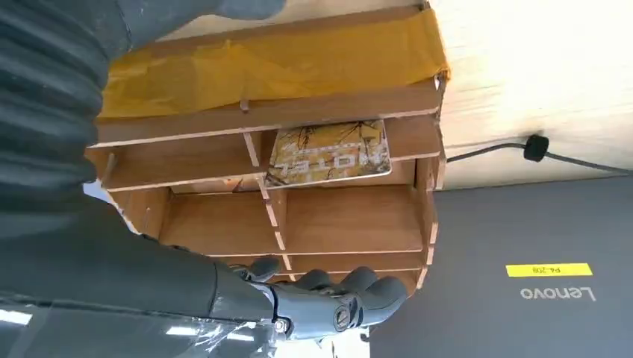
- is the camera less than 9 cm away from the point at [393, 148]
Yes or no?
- no
